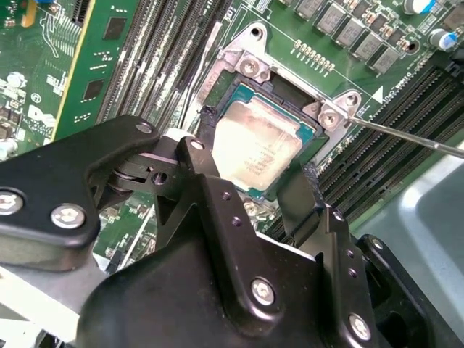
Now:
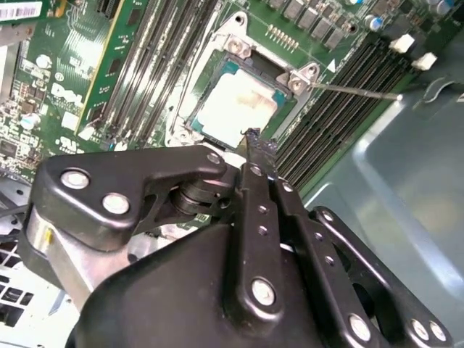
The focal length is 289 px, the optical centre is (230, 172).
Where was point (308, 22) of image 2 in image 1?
[350, 37]
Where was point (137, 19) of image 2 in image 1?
[121, 31]
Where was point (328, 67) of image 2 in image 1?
[373, 97]
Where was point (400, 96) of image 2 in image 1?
out of view
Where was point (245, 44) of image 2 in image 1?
[263, 64]
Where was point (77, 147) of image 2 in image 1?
hidden
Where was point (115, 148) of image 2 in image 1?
hidden
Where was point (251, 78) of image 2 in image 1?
[270, 108]
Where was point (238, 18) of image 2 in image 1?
[254, 31]
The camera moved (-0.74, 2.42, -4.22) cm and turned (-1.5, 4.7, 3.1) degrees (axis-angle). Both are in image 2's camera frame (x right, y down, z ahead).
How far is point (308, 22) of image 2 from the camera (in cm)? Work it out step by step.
Match in image 1: (350, 37)
Lens distortion: small
Corrected for the turn = (350, 37) rotated by (1.5, -4.7, -3.1) degrees = (317, 26)
Parallax in x = 317 − 308 = 9 px, too small to triangulate
Estimated depth ≈ 16.6 cm
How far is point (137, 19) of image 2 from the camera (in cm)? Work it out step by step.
Match in image 1: (121, 31)
Lens distortion: small
Corrected for the turn = (121, 31) rotated by (1.5, -4.7, -3.1) degrees = (83, 23)
Parallax in x = 83 − 137 = -54 px
Pixels from centre = 83 − 230 = -147 px
Depth = (focal length × move right − pixels from centre × move ahead) / parallax = (289 × (-0.74) − (-147) × (-4.22)) / (-54) = (-213.86 − 620.34) / (-54) = -834.2 / (-54) = 15.4 cm
